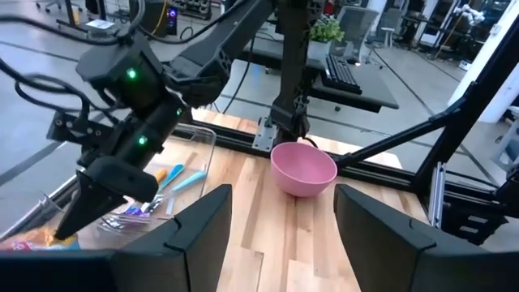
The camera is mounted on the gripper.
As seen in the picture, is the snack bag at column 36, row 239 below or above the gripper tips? In the picture, the snack bag at column 36, row 239 is below the gripper tips.
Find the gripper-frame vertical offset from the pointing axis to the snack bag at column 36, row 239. Go 144 mm down.
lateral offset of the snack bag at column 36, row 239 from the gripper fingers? 268 mm to the left.
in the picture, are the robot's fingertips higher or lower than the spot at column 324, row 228 The robot's fingertips are higher in the picture.
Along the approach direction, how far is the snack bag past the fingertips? It's 146 mm.
